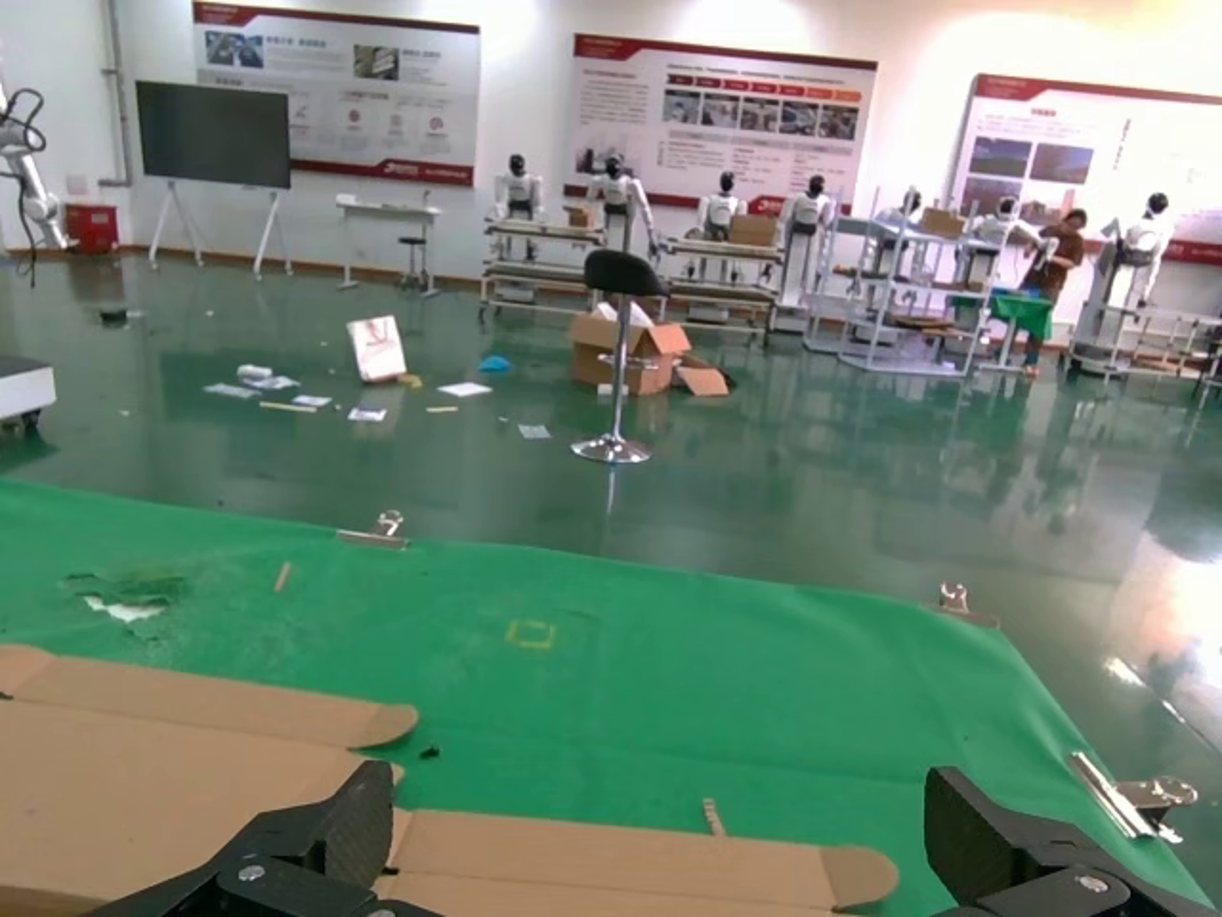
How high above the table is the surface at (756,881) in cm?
It's 0 centimeters up.
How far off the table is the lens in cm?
The camera is at 33 centimeters.
